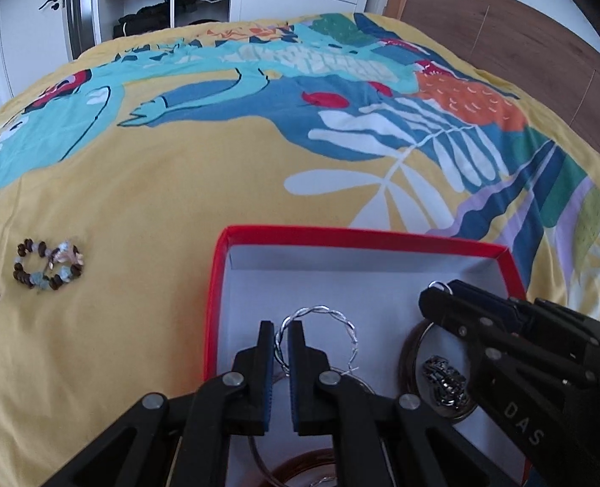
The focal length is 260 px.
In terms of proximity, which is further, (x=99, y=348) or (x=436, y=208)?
(x=436, y=208)

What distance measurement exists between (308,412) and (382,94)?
422mm

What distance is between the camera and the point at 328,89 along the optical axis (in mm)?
324

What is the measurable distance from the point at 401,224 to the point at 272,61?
382mm

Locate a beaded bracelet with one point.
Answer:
[47,265]

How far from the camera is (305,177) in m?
0.200

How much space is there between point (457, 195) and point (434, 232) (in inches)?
3.03

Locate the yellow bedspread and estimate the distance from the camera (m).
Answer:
(167, 196), 0.170 m

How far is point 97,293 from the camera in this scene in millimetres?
123

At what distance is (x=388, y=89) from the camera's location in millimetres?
378

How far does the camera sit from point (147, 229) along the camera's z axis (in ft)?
0.502

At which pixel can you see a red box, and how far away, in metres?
(361, 235), 0.135 metres

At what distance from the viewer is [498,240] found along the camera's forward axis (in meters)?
0.201

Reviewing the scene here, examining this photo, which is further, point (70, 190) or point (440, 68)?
point (440, 68)

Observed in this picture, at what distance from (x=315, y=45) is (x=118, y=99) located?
1.708 ft

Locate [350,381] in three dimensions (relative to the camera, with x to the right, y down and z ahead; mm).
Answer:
(17, 44, 74)

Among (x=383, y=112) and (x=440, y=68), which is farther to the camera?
(x=440, y=68)

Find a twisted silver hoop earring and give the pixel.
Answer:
[327, 310]

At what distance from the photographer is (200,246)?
15.2 cm

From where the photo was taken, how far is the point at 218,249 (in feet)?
0.372

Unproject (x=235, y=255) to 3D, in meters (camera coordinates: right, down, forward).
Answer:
(-0.034, 0.006, 0.136)

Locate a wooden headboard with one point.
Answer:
[517,31]
